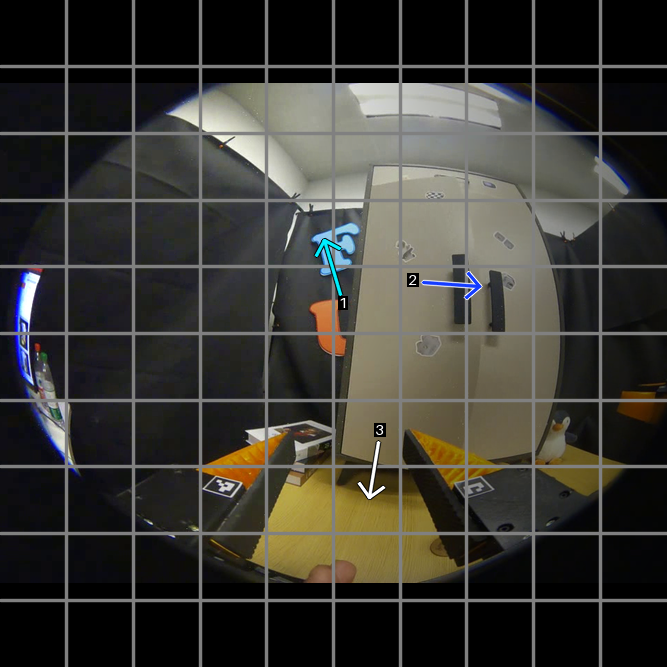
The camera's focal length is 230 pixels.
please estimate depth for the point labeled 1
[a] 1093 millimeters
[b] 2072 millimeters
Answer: a
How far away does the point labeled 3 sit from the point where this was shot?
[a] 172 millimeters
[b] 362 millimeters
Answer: b
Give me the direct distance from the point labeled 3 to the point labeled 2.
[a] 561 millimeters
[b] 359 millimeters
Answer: a
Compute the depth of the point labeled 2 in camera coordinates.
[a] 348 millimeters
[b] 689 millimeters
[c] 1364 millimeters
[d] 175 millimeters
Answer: a
